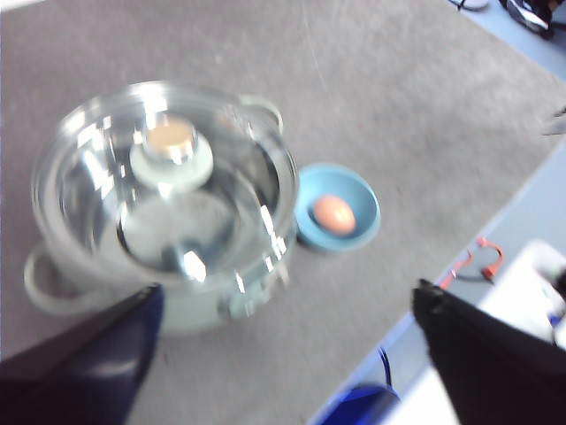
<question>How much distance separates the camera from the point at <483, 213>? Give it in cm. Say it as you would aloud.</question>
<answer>Sixty centimetres</answer>
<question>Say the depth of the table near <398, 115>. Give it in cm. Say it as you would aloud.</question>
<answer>Sixty-eight centimetres</answer>
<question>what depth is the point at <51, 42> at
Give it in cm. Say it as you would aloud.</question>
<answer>Sixty-three centimetres</answer>
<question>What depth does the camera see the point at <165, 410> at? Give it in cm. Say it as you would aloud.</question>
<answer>Forty centimetres</answer>
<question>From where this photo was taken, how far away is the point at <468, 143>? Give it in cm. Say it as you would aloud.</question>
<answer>Sixty-seven centimetres</answer>
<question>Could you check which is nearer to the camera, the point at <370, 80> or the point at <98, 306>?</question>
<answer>The point at <98, 306></answer>
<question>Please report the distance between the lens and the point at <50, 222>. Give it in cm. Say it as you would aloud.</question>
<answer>Thirty-four centimetres</answer>
